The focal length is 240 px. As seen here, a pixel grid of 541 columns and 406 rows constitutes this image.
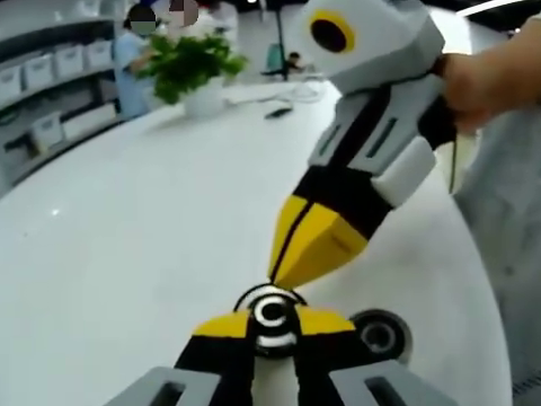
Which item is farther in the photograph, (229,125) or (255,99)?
(255,99)

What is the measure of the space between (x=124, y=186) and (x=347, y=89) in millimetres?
352

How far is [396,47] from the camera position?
0.085 meters

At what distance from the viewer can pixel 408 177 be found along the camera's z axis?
0.090 meters

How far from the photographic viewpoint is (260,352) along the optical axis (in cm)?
11.2

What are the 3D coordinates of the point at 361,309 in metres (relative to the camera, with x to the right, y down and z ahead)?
(0.059, 0.069, 0.138)

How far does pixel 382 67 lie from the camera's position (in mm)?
102

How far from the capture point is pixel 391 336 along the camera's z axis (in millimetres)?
100

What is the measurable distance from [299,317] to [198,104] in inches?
29.22

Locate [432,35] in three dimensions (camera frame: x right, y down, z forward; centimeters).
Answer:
(8.6, -8.8, 8.2)

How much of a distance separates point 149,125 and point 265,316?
0.872 meters

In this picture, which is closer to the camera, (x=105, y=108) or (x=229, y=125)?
(x=229, y=125)

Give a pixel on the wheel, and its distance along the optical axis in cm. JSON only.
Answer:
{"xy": [272, 312], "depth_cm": 12.6}

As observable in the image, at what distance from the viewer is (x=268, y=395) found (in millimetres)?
97

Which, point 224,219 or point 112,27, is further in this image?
point 112,27

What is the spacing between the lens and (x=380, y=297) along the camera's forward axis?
0.143m

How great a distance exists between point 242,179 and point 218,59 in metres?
0.512

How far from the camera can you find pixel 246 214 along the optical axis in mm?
241
